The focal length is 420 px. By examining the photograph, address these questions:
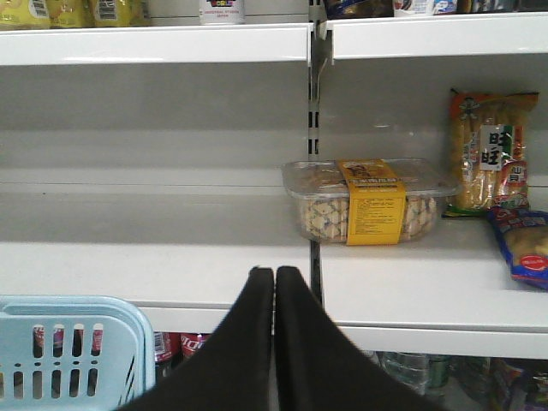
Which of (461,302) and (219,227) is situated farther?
(219,227)

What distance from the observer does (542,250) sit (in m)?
0.505

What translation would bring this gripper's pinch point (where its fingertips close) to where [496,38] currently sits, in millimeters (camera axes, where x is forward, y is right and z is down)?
(212, 173, -150)

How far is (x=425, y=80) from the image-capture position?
2.300 feet

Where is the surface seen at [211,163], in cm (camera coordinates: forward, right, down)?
(79.2, -11.8, -5.4)

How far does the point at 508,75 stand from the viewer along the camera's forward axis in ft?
2.262

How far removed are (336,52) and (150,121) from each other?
51.1 cm

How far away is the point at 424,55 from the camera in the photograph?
0.338m

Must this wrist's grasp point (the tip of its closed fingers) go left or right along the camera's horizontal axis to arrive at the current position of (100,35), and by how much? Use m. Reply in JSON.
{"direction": "left", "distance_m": 0.155}

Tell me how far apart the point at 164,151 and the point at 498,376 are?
0.669 metres

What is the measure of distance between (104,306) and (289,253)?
28.1cm

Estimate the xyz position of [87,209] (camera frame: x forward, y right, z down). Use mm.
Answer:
(766, -338, 32)

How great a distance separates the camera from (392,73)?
27.61 inches

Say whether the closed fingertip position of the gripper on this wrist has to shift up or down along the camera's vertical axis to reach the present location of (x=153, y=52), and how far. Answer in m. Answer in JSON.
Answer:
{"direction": "up", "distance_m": 0.154}

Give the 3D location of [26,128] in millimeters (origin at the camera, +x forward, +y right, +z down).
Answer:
(800, -469, -121)

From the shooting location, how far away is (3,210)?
772mm

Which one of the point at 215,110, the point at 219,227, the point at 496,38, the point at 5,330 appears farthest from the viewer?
the point at 215,110

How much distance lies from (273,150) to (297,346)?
70.2cm

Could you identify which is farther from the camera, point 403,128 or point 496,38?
point 403,128

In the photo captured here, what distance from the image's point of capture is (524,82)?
0.691 metres

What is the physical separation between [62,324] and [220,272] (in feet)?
0.682

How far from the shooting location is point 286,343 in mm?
80

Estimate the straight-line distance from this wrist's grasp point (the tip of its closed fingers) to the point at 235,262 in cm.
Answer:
46.1

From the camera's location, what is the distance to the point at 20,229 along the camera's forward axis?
0.695 meters

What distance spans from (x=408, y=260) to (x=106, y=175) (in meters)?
0.580

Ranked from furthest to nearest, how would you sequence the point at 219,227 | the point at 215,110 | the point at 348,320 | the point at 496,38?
the point at 215,110, the point at 219,227, the point at 348,320, the point at 496,38

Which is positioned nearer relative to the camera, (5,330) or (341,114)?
(5,330)
